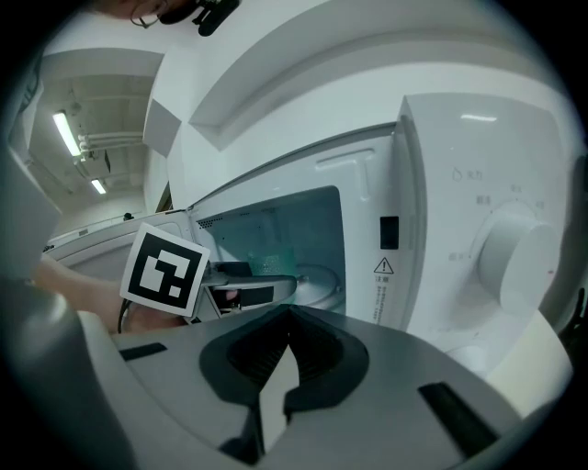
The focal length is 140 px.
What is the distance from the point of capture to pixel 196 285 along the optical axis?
0.327ft

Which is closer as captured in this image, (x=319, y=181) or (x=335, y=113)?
(x=319, y=181)

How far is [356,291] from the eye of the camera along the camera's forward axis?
0.332 ft

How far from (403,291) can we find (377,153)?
0.085 metres

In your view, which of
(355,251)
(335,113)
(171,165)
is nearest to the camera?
(355,251)

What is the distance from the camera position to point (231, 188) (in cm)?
15.0

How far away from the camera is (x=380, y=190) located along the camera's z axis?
0.244 ft

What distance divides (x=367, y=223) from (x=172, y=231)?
1.046 feet

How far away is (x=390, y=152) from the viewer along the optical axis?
0.065 m

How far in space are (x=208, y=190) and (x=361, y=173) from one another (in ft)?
2.231

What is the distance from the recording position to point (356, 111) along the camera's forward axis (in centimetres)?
26.8

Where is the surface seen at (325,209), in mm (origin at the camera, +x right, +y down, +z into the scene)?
(86, -69, 365)

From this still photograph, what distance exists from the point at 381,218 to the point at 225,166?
725mm

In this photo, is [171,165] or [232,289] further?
[171,165]

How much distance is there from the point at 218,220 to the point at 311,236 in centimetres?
25.5

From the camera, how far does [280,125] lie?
0.392m

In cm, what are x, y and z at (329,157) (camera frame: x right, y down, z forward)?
(2.4, -5.3, 8.6)

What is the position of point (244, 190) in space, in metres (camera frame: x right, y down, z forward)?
(-0.052, -0.048, 0.140)

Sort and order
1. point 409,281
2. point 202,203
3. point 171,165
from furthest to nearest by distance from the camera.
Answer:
point 171,165 → point 202,203 → point 409,281

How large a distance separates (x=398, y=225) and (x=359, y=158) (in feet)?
0.157

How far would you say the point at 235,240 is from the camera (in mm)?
340

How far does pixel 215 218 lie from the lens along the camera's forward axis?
0.281 metres

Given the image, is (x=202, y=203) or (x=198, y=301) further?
(x=202, y=203)
